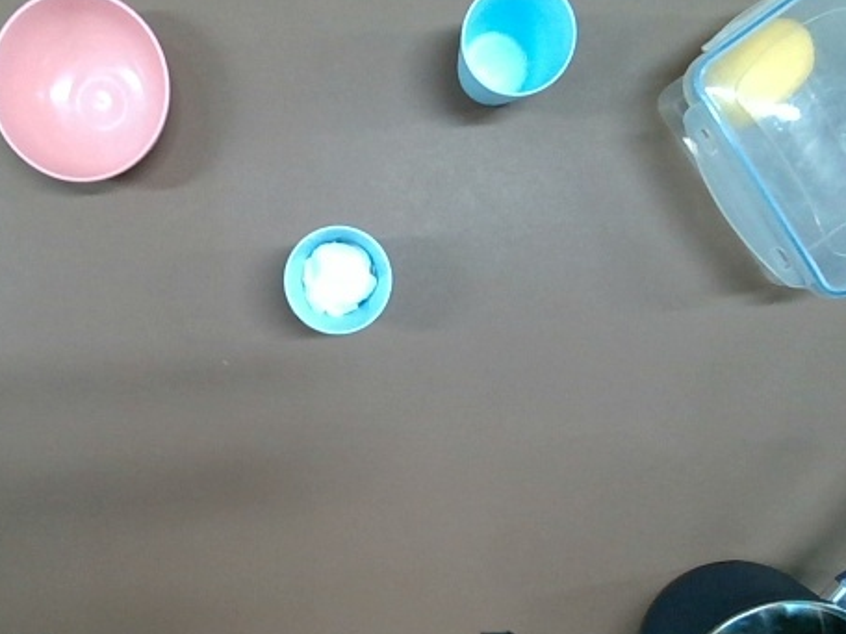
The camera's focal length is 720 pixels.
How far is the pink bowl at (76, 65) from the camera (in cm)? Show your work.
Physical size ≈ 13.4 cm
Opposite edges: (14, 149), (142, 21)
Size in the image = √((142 − 14)² + (149 − 21)²) = 181 px
Depth = focal length × physical size ÷ size in the image = 720 × 13.4 ÷ 181 = 53.3 cm
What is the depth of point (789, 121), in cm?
50.7
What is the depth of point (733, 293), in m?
0.579
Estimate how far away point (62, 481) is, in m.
0.627
